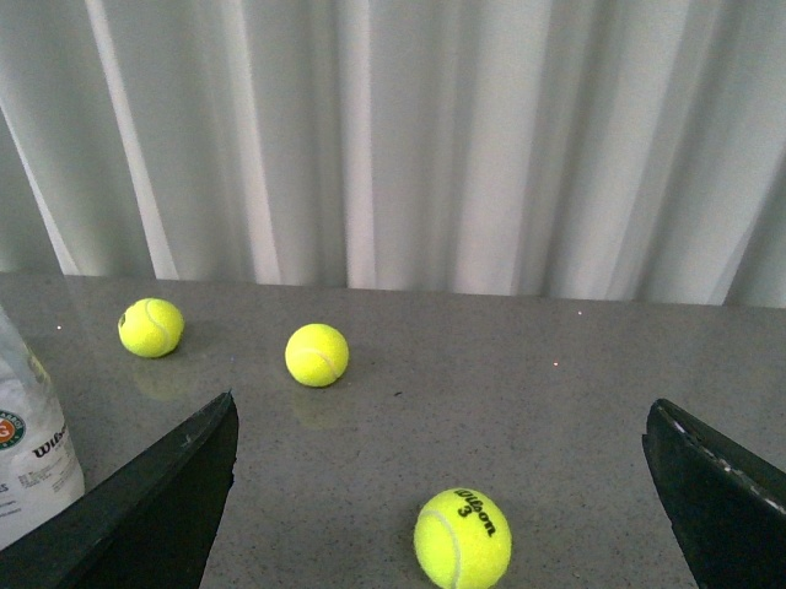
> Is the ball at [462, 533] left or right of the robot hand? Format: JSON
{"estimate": "right"}
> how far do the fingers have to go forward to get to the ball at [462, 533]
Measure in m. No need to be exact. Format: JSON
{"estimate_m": 0.12}
